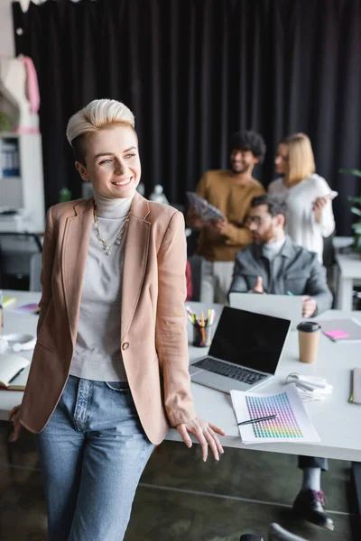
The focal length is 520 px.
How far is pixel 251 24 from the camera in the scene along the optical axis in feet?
14.3

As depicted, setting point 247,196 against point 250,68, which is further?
point 250,68

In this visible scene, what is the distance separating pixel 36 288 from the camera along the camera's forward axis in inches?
112

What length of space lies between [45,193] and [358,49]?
310 centimetres

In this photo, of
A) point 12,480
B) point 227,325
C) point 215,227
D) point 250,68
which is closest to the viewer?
point 227,325

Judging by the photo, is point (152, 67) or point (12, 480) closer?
point (12, 480)

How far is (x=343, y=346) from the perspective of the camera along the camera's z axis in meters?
1.94

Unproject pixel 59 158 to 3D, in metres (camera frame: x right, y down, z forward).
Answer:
(-1.17, -1.09, 5.07)

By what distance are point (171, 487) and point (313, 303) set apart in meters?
0.99

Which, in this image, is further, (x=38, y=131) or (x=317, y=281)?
(x=38, y=131)

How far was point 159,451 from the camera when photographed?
252 cm

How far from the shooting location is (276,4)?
13.9 feet

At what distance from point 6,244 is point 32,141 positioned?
1510mm

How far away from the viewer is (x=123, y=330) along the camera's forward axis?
116cm

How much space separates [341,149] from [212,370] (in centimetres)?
323

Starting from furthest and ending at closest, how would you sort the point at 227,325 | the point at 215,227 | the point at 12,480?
the point at 215,227 → the point at 12,480 → the point at 227,325

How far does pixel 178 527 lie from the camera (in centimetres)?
200

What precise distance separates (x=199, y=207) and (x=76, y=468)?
2.11 m

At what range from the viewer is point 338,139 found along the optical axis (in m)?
4.38

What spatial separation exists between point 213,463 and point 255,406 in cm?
110

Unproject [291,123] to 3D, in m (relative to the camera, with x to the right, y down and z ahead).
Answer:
(0.93, -1.22, 4.36)

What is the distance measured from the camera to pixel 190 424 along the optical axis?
1.25 metres

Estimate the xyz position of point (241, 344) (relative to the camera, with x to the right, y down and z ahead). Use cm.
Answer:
(20, 25, 174)
